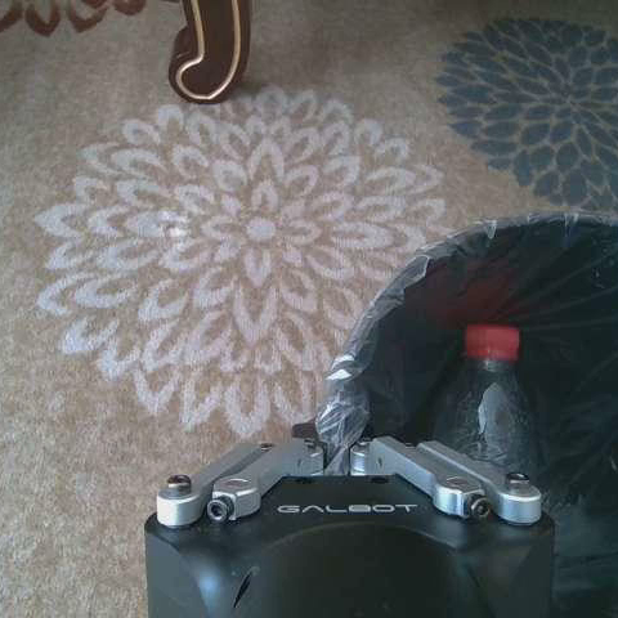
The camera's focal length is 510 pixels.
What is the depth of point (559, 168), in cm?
63.1
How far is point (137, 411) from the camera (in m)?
0.45
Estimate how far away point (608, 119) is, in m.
0.68
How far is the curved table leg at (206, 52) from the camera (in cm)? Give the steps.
Actual size ≈ 8.9 cm
Edges: (174, 52), (249, 52)
Apparent size = 249 - 174 = 75 px
Distance = focal length * actual size / apparent size = 510 * 8.9 / 75 = 60.5 cm
